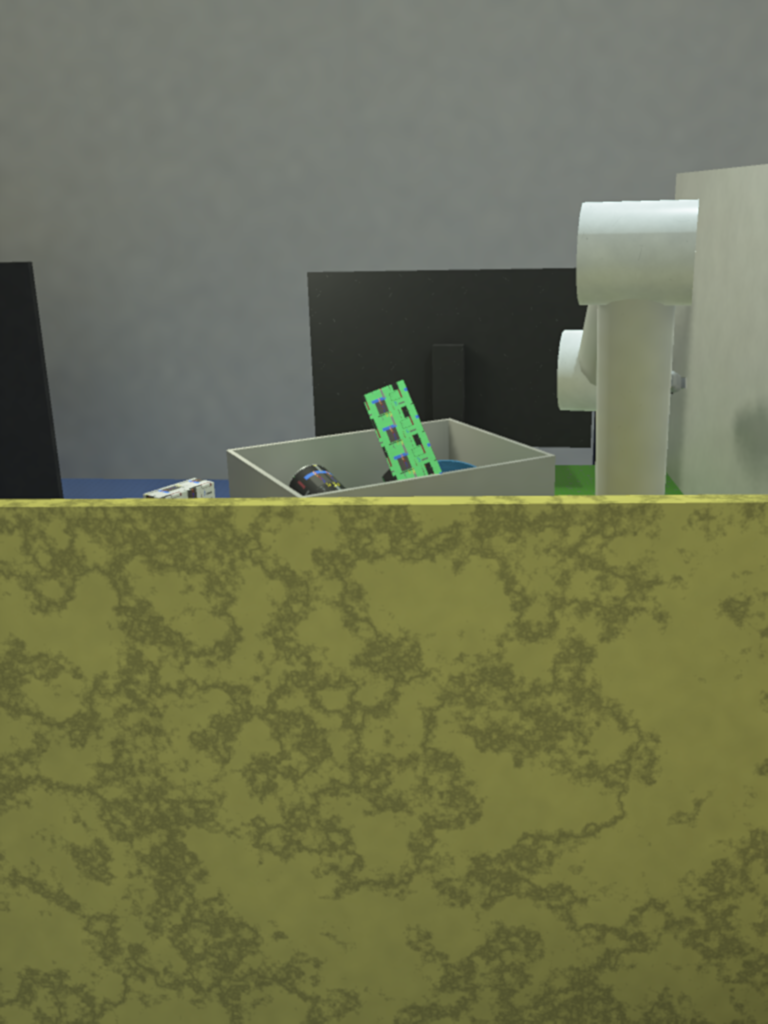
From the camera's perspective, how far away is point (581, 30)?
12.647 feet

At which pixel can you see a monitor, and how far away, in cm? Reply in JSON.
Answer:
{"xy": [447, 348], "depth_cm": 173.1}

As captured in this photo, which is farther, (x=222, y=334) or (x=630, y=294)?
(x=222, y=334)

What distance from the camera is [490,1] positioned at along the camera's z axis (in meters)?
3.863

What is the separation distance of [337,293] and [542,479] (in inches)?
22.90

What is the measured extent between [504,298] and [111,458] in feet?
10.865

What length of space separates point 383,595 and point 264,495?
25.39 inches

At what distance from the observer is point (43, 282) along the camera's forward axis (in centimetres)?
443.3

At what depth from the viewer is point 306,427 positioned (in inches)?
176.86

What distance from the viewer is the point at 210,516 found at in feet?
2.449

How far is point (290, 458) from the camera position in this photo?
1.549 metres

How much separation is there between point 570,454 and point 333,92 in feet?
6.047

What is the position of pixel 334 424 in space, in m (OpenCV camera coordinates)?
(-0.093, -0.165, 1.839)

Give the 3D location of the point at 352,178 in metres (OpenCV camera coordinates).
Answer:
(-0.133, -1.412, 4.132)

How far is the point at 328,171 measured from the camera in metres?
4.135

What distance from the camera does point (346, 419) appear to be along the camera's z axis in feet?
6.011

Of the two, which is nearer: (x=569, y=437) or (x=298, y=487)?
(x=298, y=487)

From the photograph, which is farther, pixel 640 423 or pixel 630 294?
pixel 640 423
